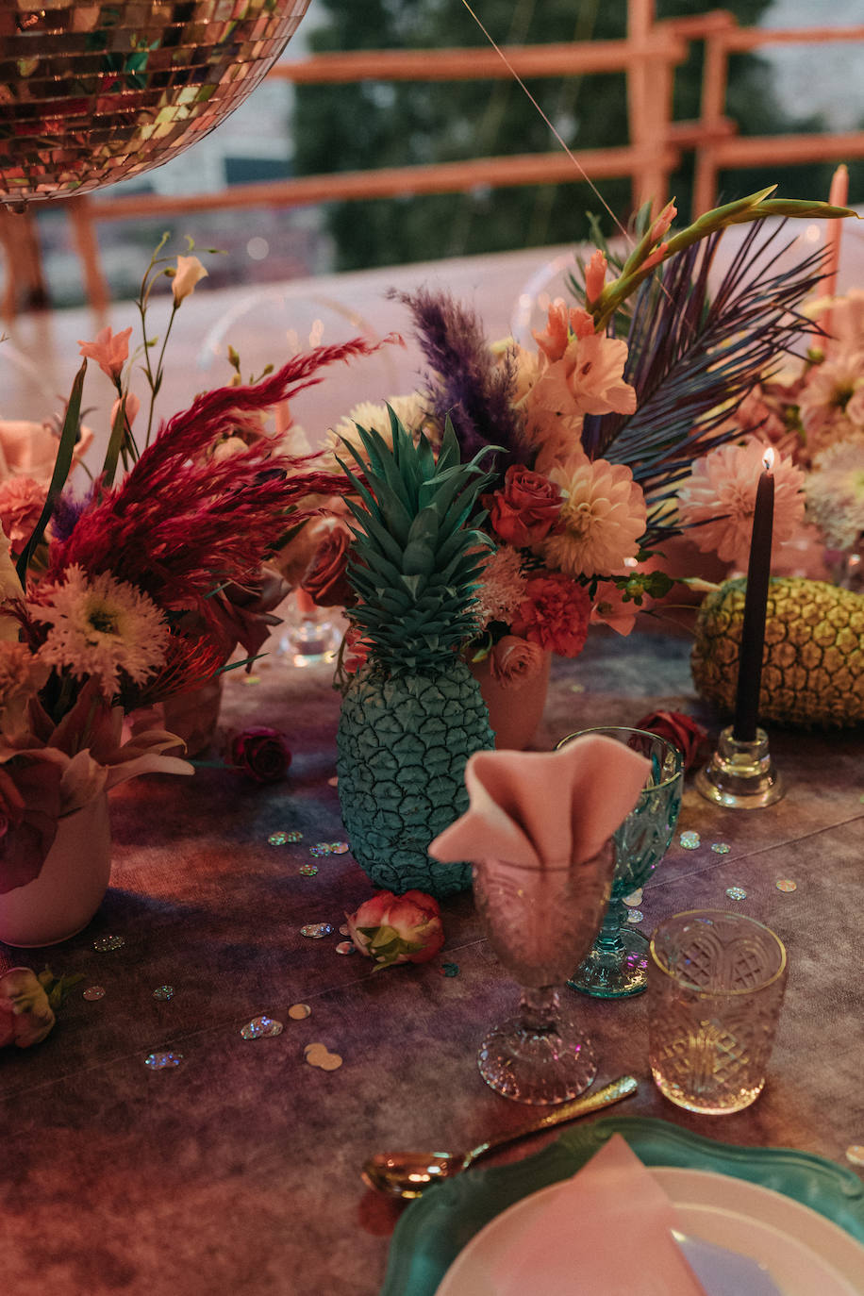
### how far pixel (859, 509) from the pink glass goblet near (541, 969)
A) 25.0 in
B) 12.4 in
A

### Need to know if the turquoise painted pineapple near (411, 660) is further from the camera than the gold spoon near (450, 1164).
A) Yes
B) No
A

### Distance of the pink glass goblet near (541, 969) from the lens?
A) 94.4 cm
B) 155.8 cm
A

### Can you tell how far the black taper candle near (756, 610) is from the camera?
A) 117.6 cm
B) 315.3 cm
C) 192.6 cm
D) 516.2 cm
A

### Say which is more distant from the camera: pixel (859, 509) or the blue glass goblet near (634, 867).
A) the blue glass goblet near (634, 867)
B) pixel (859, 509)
B

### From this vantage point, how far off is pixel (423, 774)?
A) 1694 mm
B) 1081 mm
B

